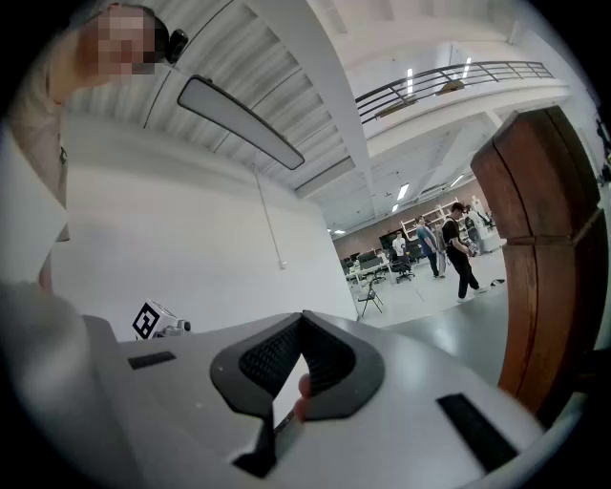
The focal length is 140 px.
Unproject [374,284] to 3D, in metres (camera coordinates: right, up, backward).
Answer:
(2.692, -1.654, -5.215)

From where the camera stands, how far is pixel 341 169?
2154 millimetres

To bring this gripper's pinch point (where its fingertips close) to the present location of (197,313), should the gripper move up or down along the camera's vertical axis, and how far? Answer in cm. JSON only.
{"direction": "down", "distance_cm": 37.0}

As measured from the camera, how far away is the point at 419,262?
5.283 metres

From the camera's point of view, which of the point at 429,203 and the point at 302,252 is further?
the point at 429,203

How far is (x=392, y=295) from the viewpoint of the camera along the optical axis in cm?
344.9

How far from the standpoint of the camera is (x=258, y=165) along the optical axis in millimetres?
1674

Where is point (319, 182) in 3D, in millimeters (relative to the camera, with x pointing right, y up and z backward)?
(230, 1002, -2346)

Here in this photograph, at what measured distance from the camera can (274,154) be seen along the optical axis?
3.795 ft

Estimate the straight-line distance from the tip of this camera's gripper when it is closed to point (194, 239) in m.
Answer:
1.036

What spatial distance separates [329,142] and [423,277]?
4440 millimetres

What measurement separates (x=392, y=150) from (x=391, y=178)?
1.770 meters

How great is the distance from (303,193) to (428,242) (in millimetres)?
3314

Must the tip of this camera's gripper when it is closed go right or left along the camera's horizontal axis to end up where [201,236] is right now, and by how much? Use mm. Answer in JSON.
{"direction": "left", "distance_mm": 720}

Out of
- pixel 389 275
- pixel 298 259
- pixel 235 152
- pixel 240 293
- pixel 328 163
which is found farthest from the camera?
pixel 389 275

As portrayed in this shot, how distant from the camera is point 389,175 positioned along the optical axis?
3047 millimetres

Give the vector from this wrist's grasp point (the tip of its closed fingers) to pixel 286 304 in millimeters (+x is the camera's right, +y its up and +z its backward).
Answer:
(-179, -563, -1247)

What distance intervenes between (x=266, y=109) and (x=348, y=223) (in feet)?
14.773

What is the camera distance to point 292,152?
47.45 inches

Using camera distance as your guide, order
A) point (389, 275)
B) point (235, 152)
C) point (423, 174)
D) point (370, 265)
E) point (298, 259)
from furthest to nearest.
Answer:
point (389, 275)
point (370, 265)
point (423, 174)
point (298, 259)
point (235, 152)

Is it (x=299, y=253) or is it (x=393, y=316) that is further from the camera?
(x=393, y=316)

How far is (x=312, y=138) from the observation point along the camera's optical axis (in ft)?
4.955

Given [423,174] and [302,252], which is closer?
[302,252]

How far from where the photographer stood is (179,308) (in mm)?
608

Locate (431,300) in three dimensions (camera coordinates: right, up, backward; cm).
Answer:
(255.5, -119.5, -228.3)

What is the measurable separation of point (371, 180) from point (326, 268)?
6.731 ft

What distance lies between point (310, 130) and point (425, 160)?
3254 millimetres
